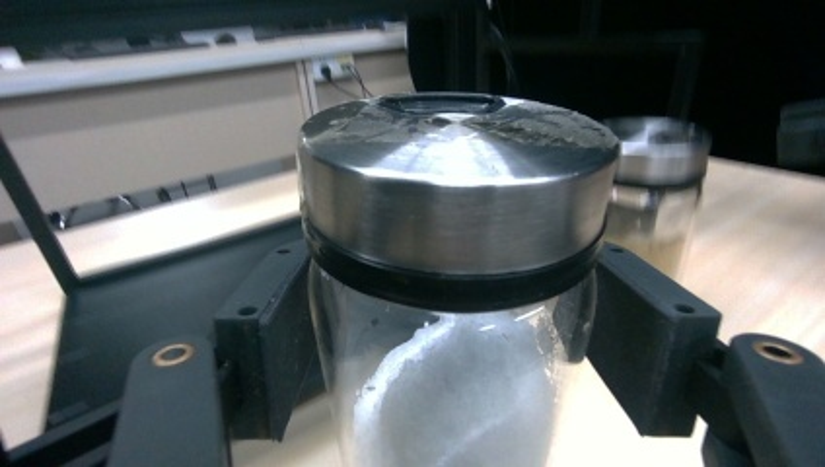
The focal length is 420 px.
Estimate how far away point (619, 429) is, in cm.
20.9
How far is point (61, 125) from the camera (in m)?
1.218
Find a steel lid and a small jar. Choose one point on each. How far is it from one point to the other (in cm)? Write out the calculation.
Steel lid: pixel (456, 181), depth ≈ 6.1 cm
Small jar: pixel (666, 158), depth ≈ 21.1 cm
Difference across the image ≈ 12.5 cm
Depth difference = 21.1 − 6.1 = 15.0 cm
Total distance = √(difference across the image² + depth difference²) = √(12.5² + 15.0²) = 19.5 cm
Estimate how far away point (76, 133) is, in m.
1.243
